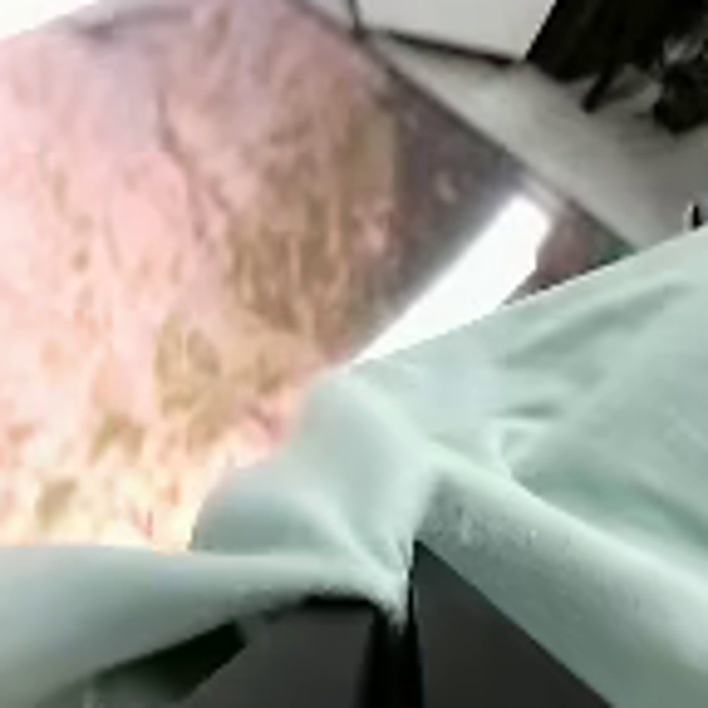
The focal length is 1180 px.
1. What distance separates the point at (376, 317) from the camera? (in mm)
The point at (376, 317) has a depth from the camera of 952 mm.
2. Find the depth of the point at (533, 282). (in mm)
Seen from the camera, the point at (533, 282) lies at a depth of 1058 mm.
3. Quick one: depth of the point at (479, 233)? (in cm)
In this image, the depth of the point at (479, 233) is roughly 107.8 cm.
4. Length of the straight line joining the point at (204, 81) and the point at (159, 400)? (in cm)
The real-world distance between the point at (204, 81) and the point at (159, 400) is approximately 37.5 cm.
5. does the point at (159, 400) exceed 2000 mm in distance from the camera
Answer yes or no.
No
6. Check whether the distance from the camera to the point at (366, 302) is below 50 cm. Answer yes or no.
No
